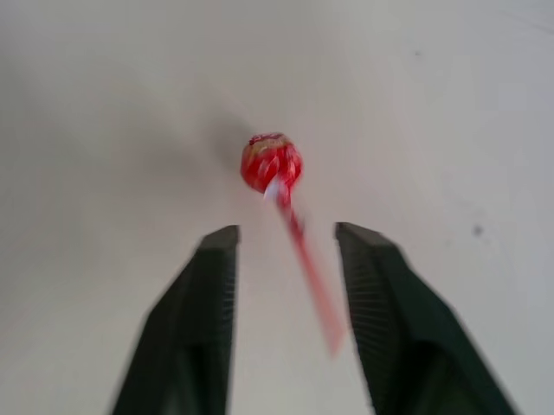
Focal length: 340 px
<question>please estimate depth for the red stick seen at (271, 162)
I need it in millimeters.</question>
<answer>136 mm.</answer>
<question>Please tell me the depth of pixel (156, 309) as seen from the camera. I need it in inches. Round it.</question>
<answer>3 in.</answer>
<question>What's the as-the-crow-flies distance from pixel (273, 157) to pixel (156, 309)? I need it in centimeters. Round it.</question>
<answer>8 cm.</answer>
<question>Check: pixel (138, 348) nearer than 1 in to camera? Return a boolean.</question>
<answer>False</answer>
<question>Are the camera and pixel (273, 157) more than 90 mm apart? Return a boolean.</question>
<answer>True</answer>
